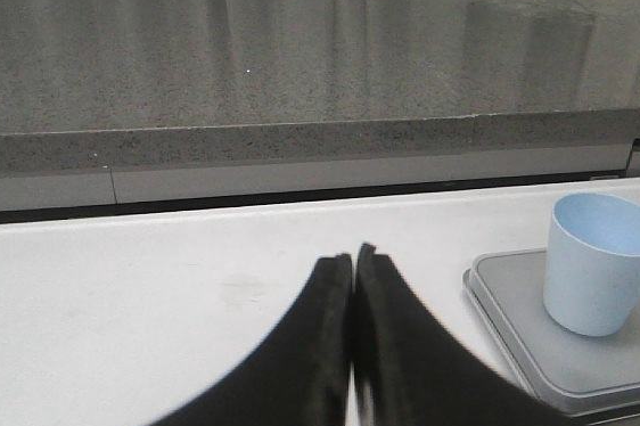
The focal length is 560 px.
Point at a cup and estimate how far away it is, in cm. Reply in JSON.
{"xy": [588, 250], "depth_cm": 36.2}
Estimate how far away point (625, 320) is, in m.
0.415
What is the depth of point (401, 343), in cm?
8.2
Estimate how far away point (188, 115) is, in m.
0.560
